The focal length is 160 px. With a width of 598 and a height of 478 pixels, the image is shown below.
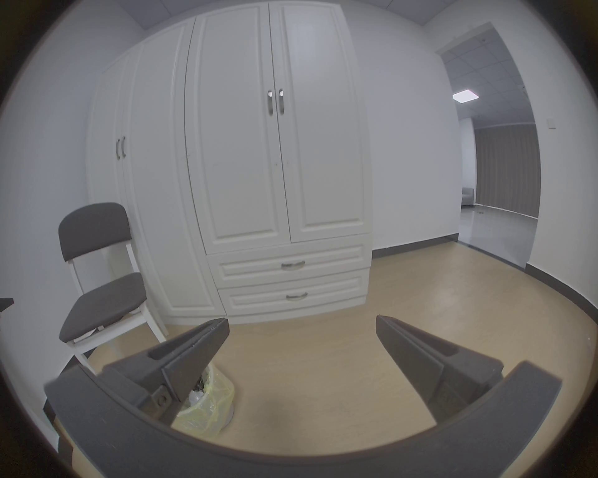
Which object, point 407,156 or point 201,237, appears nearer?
point 201,237

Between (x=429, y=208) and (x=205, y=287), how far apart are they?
1.976 meters

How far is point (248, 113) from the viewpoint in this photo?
53.0 cm

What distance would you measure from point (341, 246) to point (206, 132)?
2.547 ft

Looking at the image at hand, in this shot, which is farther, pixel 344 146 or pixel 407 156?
pixel 407 156

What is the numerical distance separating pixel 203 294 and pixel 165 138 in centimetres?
77.2

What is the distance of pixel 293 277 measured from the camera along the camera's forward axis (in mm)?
765

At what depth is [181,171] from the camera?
1.848 ft

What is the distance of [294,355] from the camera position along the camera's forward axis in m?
0.631

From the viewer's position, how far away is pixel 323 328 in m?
0.769

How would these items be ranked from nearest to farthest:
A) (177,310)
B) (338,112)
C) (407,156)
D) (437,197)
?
(338,112) < (177,310) < (407,156) < (437,197)

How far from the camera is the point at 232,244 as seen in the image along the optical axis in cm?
68.7

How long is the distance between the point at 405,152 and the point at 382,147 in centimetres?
25.7

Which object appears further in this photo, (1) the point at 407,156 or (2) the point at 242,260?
(1) the point at 407,156

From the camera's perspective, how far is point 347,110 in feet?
1.856

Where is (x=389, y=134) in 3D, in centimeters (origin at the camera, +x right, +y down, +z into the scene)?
(74.2, -86.4, 108.0)

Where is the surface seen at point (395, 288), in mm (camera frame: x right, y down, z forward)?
(659, 337, 977)

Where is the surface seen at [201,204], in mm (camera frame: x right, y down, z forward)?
(-416, -150, 618)

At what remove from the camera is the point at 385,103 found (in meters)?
0.993

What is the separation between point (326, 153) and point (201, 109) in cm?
56.6

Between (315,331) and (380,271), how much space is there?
78.4 centimetres

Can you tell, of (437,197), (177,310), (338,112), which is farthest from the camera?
(437,197)

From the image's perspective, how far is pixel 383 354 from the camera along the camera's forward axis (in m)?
0.559
